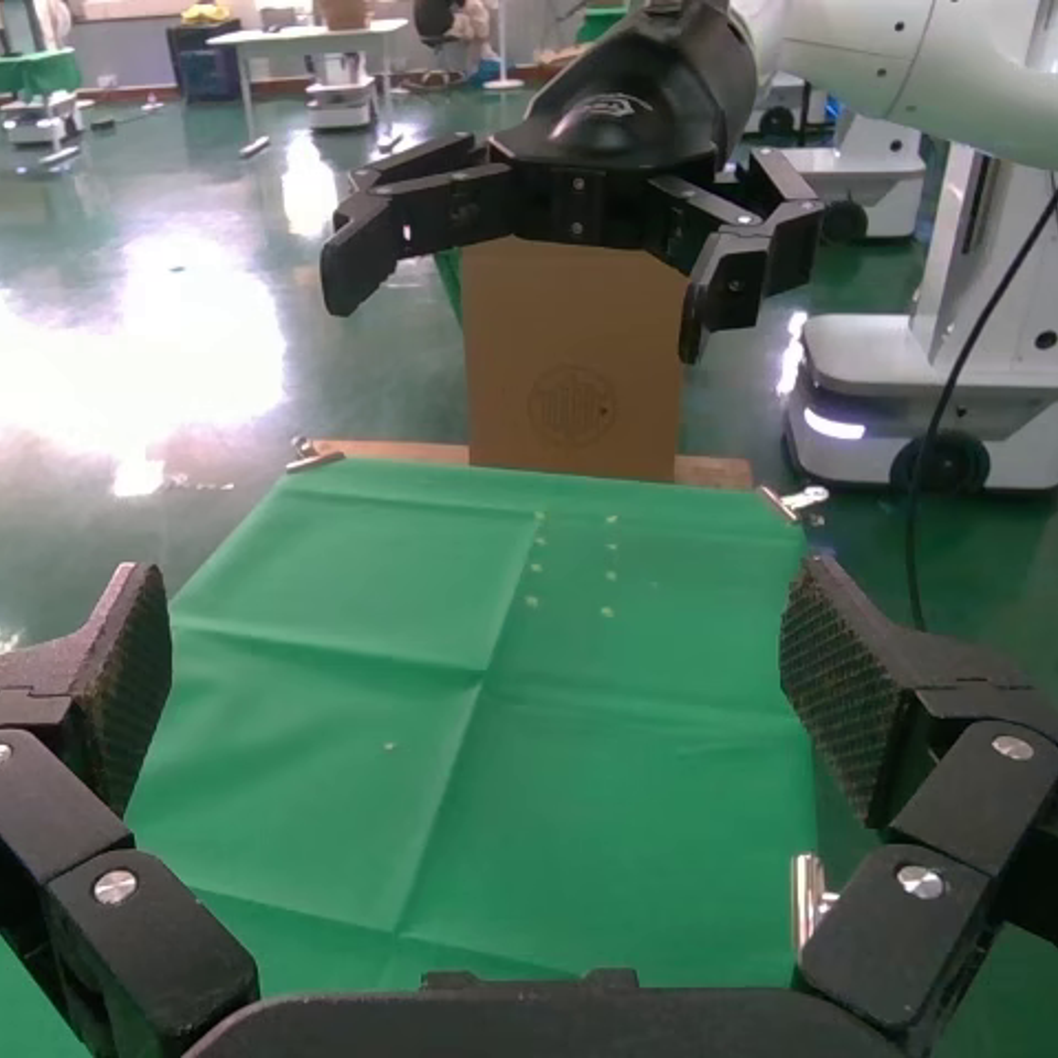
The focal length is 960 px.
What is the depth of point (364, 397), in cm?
287.1
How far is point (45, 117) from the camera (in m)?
5.371
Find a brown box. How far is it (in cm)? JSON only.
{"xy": [569, 307], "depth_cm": 164.6}
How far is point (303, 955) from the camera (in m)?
0.619
